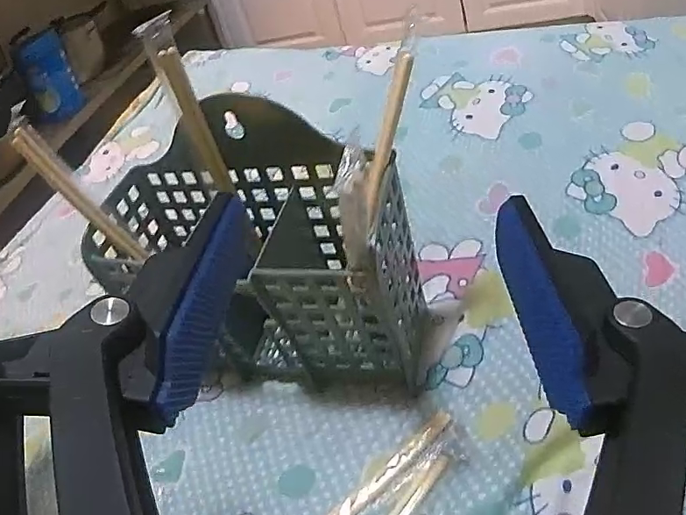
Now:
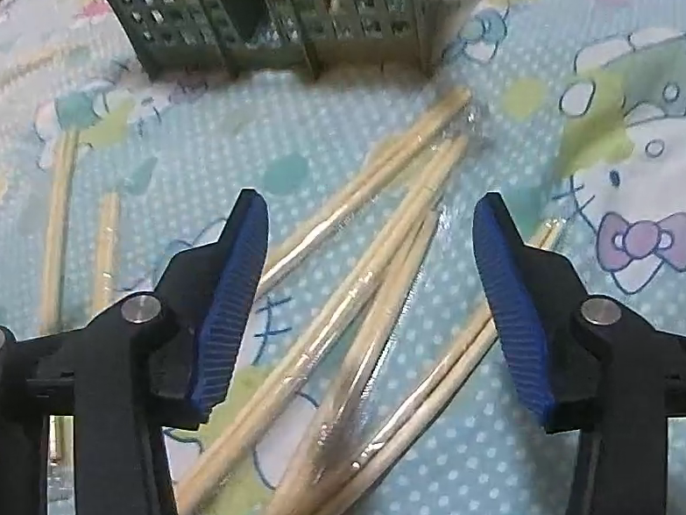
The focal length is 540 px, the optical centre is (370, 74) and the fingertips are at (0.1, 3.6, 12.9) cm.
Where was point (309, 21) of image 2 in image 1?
[310, 354]
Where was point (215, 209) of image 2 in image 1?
[238, 505]
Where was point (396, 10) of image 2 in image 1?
[384, 354]
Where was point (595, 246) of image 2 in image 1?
out of view
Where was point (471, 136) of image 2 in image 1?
[450, 456]
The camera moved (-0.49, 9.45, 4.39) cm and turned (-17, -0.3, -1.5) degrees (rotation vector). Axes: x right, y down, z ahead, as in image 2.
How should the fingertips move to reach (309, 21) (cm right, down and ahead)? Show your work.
Same point in image 1: (310, 354)
Lens distortion: too large to triangulate
Estimated depth ≈ 25.5 cm
Right of the camera = (x - centre x) * depth / focal length = (309 - 370) * 25.5 / 540 = -2.9 cm
Down from the camera = (y - centre y) * depth / focal length = (21 - 74) * 25.5 / 540 = -2.5 cm
Offset = (right, down, depth) - fingertips = (-2.9, -2.5, 25.5) - (0.1, 3.6, 12.9) = (-3.0, -6.1, 12.6) cm
If I closed now, would that point be between the fingertips? no
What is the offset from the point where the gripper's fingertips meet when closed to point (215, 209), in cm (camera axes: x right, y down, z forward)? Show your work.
Same point in image 1: (238, 505)
Lens distortion: too large to triangulate
Estimated depth ≈ 22.3 cm
Right of the camera ≈ -6.8 cm
Down from the camera ≈ 5.9 cm
Offset = (right, down, depth) - fingertips = (-6.8, 5.9, 22.3) - (0.1, 3.6, 12.9) = (-6.9, 2.3, 9.4) cm
If I closed now, would that point be between the fingertips? no
